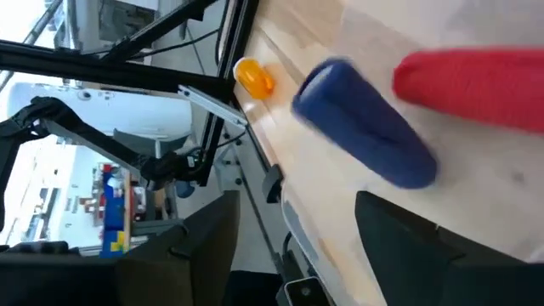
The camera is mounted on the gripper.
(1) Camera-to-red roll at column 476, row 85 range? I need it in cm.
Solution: 13.8 centimetres
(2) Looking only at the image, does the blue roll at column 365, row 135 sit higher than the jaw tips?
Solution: yes
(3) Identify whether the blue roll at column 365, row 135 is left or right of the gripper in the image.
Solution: right
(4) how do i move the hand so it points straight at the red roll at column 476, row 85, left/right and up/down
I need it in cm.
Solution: right 9.2 centimetres, then up 4.0 centimetres
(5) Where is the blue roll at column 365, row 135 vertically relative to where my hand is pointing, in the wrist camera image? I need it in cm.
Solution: up 0.7 centimetres
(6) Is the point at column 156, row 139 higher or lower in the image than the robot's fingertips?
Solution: higher
